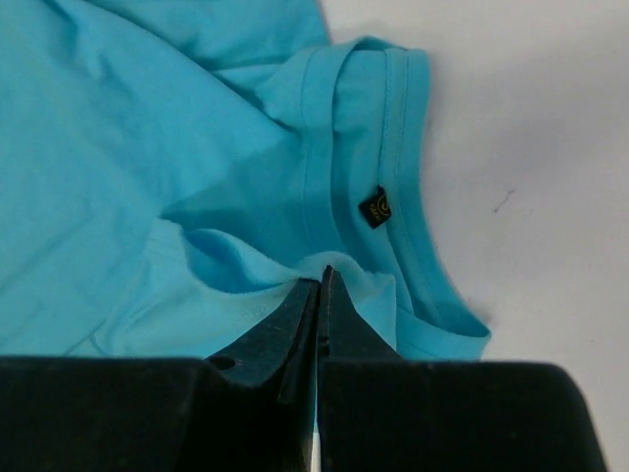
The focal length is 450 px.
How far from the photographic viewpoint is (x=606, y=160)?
254 millimetres

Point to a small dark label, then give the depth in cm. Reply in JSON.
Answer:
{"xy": [375, 208], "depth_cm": 24.4}

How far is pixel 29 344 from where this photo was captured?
0.889 feet

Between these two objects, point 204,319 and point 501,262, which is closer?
point 204,319

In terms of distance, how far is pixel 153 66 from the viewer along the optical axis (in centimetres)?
22.9

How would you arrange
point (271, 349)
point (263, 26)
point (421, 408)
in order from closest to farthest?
point (421, 408) < point (271, 349) < point (263, 26)

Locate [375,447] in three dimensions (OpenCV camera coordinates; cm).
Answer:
(0.4, 1.4, 3.0)

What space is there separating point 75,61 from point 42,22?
2.2cm

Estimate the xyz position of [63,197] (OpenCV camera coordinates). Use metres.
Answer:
(-0.140, -0.022, 0.256)

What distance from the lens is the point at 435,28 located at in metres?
0.24

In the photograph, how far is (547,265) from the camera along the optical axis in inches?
10.41

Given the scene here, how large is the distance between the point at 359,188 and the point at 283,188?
0.139ft

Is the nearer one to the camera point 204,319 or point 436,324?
point 204,319

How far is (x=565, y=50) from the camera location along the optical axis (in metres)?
0.24

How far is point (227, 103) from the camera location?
9.15 inches

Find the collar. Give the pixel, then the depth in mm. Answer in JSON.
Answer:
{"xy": [403, 148], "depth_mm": 231}

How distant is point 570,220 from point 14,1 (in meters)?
0.32

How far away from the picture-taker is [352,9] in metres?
0.24

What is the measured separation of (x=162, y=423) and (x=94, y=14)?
0.25 meters
